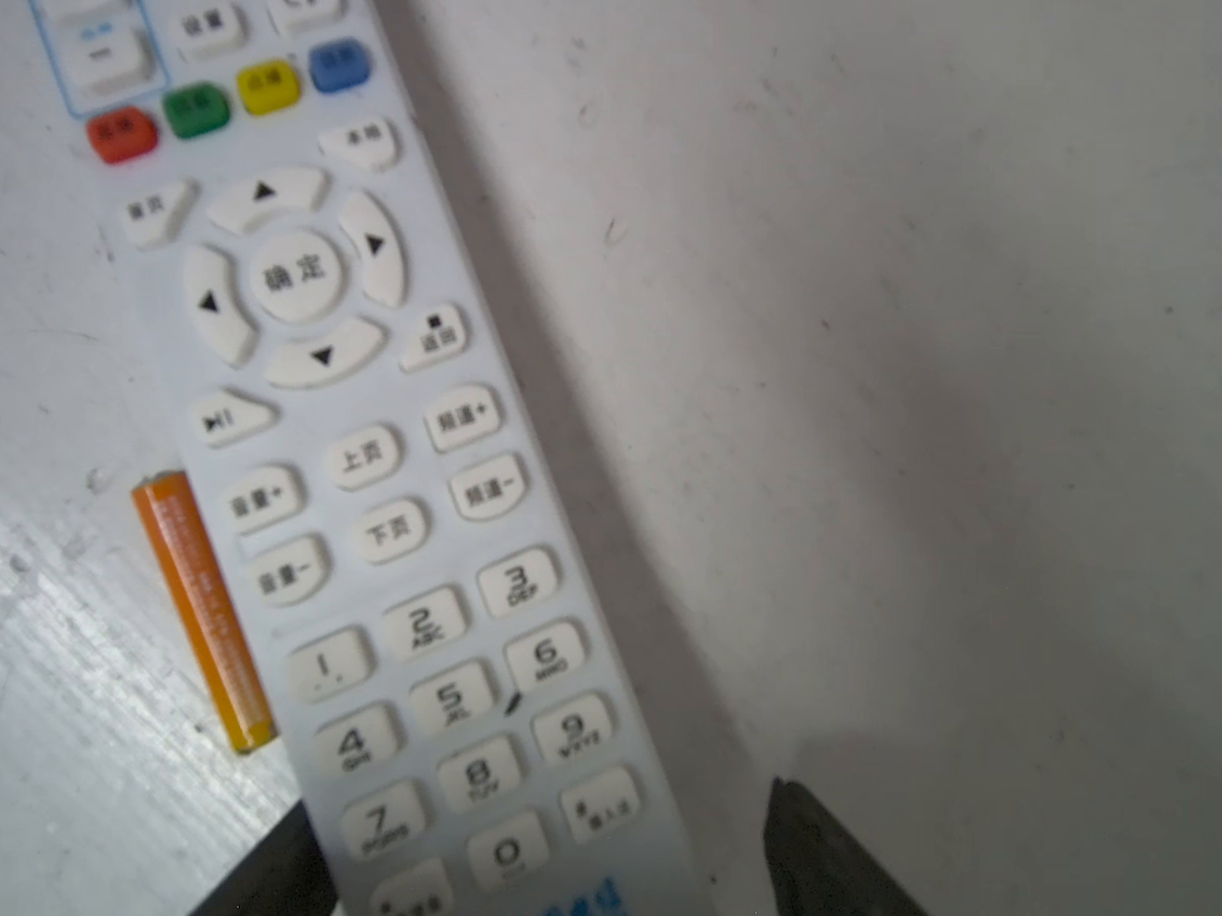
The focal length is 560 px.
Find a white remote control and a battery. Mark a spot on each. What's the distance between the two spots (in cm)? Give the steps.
White remote control: pixel (482, 782), depth ≈ 7.7 cm
Battery: pixel (166, 505), depth ≈ 8.7 cm
Offset across the image ≈ 6.2 cm
Depth offset = 8.7 - 7.7 = 1.0 cm
Distance = √(offset across the image² + depth offset²) = √(6.2² + 1.0²) = 6.3 cm
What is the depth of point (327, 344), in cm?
8.1
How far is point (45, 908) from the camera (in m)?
0.091
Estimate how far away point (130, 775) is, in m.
0.094
